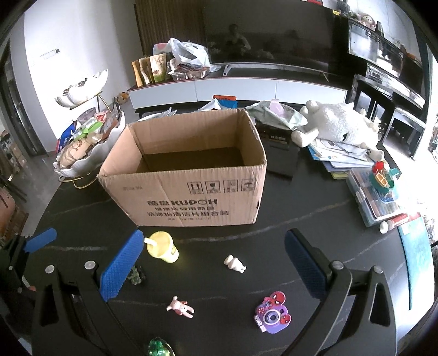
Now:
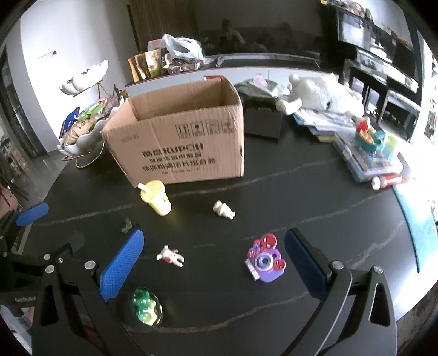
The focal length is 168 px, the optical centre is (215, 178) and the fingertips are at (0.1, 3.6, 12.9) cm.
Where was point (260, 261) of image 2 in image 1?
[269, 317]
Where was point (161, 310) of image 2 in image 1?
[173, 354]
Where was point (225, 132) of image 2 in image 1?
[244, 190]
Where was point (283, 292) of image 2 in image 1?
[286, 340]
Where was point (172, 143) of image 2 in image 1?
[182, 197]
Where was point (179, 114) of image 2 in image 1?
[192, 170]
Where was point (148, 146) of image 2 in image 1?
[154, 197]
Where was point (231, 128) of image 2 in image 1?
[252, 187]
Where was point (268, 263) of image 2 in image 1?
[276, 319]
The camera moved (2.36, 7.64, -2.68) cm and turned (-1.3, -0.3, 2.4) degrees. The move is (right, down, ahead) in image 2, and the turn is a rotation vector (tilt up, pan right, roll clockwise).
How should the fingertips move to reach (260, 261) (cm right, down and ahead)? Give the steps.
In image 1: (269, 317)
Lens distortion: too large to triangulate
Depth ≈ 19.0 cm
Right of the camera ≈ 5.8 cm
Down from the camera ≈ 10.5 cm
From the fingertips = (right, down, depth) − fingertips = (5.8, 10.5, 19.0) − (0.1, 3.6, 12.9) = (5.7, 6.9, 6.1) cm
Is that point where the fingertips would close? no
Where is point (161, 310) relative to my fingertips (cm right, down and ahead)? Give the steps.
In image 1: (173, 354)
Lens distortion: too large to triangulate
Depth ≈ 15.8 cm
Right of the camera ≈ -6.9 cm
Down from the camera ≈ 16.9 cm
From the fingertips = (right, down, depth) − fingertips = (-6.9, 16.9, 15.8) − (0.1, 3.6, 12.9) = (-7.0, 13.3, 2.9) cm
Is that point where the fingertips would close? no
